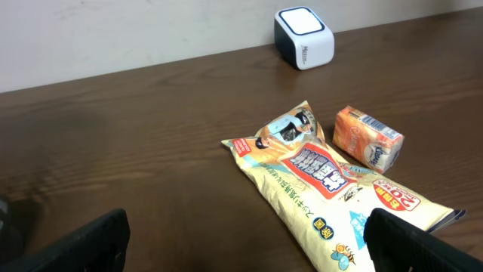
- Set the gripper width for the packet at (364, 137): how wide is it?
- Best guess: 5.2 cm.
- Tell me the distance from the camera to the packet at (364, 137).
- 27.4 cm.
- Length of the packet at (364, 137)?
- Best guess, 7.7 cm.
